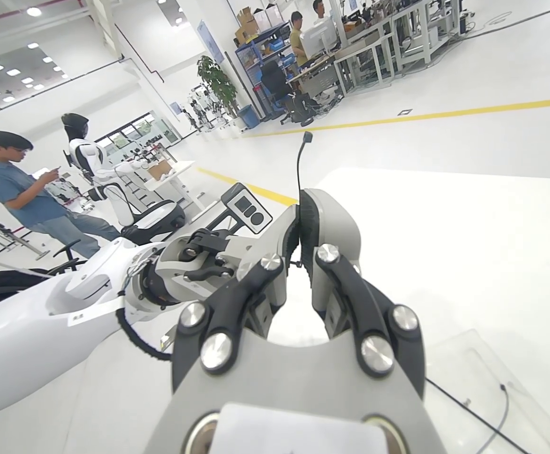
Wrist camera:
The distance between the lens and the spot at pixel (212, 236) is 0.20 meters.
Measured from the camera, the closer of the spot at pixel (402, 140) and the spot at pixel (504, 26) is the spot at pixel (402, 140).
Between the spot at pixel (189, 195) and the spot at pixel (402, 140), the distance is 2.55 meters.
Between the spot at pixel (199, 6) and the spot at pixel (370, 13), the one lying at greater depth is the spot at pixel (199, 6).
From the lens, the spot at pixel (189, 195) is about 2.83 meters away.
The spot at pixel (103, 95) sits 5.45 meters from the camera.
